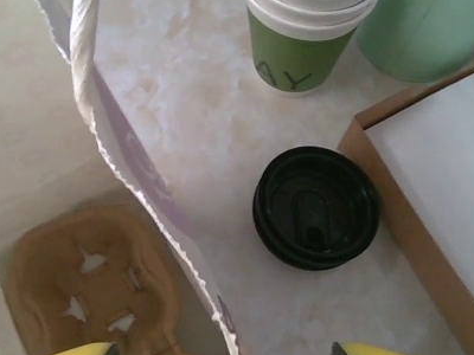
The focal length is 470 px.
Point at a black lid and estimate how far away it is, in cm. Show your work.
Pixel: (314, 201)
Opposite edges: (260, 182), (372, 238)
Apparent span = sqrt((372 - 260)^2 + (238 - 182)^2) = 125 px
Actual span ≈ 8.8 cm
Distance from the camera = focal length * actual span / apparent span = 470 * 8.8 / 125 = 33.1 cm
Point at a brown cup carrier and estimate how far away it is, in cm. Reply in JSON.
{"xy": [94, 272], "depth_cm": 33.8}
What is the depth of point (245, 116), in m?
0.390
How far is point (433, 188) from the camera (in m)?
0.354
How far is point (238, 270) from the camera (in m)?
0.352
